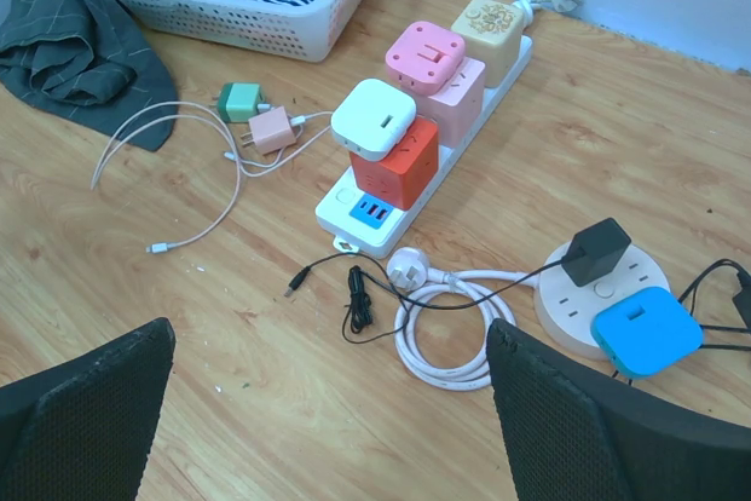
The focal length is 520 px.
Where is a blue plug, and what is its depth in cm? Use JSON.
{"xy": [645, 330], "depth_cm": 38.4}
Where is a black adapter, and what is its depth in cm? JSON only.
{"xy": [596, 252], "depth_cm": 38.4}
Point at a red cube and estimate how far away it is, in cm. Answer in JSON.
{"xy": [396, 173], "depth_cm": 43.3}
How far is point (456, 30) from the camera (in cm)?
49.7
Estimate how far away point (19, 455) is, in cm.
8.0
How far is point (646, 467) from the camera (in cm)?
6.9
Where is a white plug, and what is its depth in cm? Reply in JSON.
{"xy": [374, 117], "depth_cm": 43.4}
